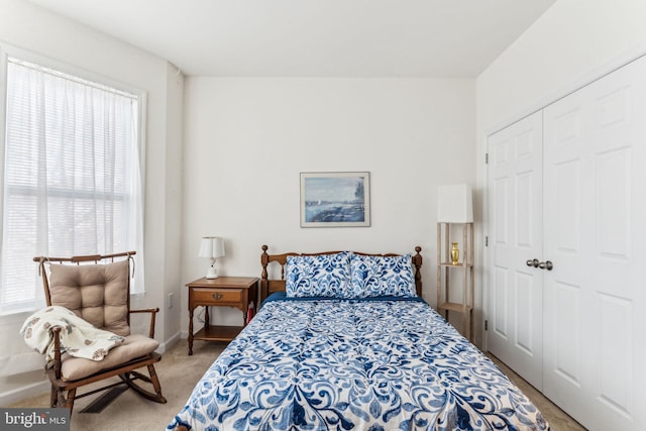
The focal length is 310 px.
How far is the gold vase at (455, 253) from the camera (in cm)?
324.0
